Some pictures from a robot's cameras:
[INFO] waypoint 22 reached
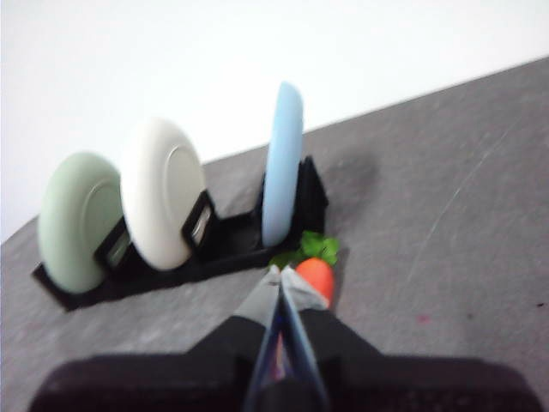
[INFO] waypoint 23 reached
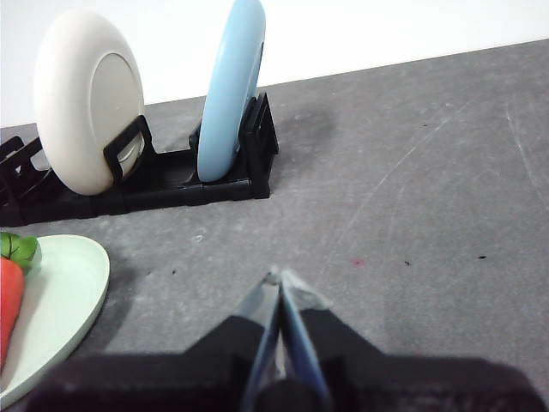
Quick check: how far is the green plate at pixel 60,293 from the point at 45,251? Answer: Approximately 0.061 m.
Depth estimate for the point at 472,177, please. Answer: Estimated at 0.367 m.
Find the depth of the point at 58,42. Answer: Looks like 0.337 m.
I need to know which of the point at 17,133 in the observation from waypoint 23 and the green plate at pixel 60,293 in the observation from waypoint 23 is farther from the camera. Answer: The point at 17,133 in the observation from waypoint 23 is the farther one.
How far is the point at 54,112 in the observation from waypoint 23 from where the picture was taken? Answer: The depth is 0.342 m.
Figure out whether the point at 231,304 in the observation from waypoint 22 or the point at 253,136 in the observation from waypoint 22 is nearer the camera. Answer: That's the point at 231,304 in the observation from waypoint 22.
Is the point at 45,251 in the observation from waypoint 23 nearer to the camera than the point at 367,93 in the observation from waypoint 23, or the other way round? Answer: The point at 45,251 in the observation from waypoint 23 sits closer.
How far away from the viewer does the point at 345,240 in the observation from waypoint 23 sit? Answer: It's roughly 0.328 m from the lens.
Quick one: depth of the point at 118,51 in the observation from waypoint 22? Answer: Maybe 0.770 m.
